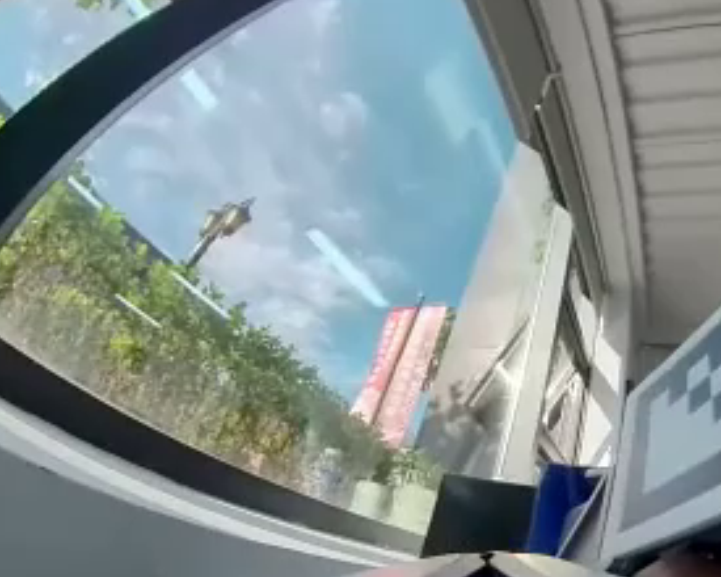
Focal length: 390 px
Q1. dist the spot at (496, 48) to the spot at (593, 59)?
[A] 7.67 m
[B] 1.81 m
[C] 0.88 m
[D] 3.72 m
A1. C

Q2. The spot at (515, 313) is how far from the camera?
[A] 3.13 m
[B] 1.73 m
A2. B

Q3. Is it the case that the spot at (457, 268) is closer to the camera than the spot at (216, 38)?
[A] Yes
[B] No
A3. B

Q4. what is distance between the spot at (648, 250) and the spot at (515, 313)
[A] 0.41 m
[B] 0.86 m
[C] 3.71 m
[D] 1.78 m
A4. D

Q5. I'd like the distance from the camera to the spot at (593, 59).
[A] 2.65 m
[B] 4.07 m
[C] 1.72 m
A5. C

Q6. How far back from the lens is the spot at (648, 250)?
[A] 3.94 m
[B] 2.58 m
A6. B

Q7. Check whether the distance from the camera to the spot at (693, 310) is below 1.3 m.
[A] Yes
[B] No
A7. B

